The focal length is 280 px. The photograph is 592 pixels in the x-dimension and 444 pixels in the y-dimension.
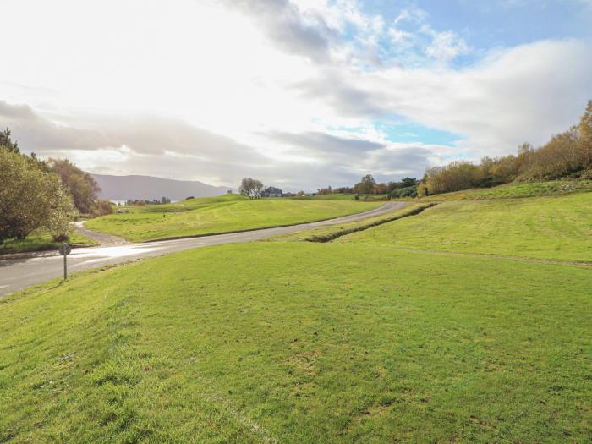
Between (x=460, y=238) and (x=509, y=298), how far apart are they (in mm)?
20875

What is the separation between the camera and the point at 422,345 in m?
7.23

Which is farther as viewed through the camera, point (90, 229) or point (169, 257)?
point (90, 229)

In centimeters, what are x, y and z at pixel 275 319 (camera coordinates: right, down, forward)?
(-65, 305, 882)

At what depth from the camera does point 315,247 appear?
72.8 ft

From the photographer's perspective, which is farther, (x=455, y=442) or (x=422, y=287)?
(x=422, y=287)

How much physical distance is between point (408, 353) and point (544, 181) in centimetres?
8850

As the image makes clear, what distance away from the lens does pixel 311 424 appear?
478 cm

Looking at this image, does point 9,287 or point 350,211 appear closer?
point 9,287

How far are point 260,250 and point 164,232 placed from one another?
1132 inches

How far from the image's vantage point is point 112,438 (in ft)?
15.2

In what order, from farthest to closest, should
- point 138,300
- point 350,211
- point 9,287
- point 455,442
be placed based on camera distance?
point 350,211, point 9,287, point 138,300, point 455,442

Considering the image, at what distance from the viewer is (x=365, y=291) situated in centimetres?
1134

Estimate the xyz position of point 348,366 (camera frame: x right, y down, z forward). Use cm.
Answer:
(118, 329, 640)

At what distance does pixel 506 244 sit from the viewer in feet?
81.4

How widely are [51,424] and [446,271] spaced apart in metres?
15.2

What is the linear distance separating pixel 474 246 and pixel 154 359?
1053 inches

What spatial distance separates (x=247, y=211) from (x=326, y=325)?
6372cm

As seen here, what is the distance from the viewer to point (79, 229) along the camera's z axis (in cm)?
5175

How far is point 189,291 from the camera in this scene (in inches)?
464

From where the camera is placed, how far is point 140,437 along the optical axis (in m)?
4.63

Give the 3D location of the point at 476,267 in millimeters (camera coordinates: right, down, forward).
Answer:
(9676, 2447, 15094)

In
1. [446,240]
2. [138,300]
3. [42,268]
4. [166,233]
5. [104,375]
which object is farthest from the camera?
[166,233]
